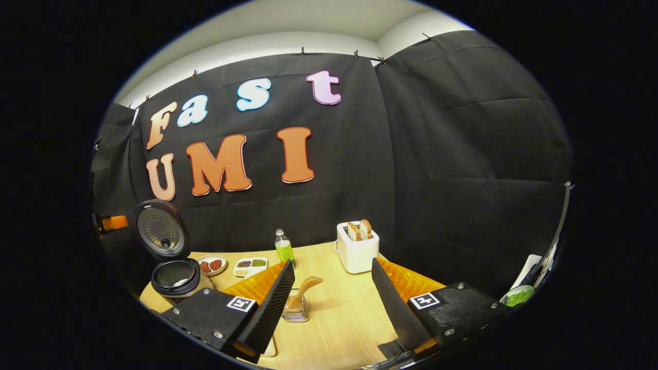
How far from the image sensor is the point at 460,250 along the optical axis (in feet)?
1.691

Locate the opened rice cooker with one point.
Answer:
(175, 277)

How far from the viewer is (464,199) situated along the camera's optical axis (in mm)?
515

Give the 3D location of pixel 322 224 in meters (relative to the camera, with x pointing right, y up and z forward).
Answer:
(-0.044, -0.212, 0.847)

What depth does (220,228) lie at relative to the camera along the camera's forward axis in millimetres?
719

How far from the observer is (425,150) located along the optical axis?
674mm

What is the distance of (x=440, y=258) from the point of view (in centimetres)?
61.4

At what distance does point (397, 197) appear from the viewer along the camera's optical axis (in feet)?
2.891

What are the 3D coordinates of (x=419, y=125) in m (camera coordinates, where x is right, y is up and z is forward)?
(0.444, 0.359, 0.674)

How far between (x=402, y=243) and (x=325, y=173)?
2.104ft

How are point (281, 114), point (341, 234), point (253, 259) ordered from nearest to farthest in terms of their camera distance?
point (341, 234) < point (253, 259) < point (281, 114)

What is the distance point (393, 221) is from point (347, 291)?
2.024 feet

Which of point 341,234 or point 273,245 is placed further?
point 273,245

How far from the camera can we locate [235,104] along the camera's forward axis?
0.646m

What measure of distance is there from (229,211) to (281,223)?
0.293 m

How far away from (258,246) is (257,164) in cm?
49.6

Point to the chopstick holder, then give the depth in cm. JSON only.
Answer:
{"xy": [299, 311], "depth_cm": 28.9}

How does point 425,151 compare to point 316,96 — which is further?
point 316,96

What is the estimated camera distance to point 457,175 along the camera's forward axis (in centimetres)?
53.8
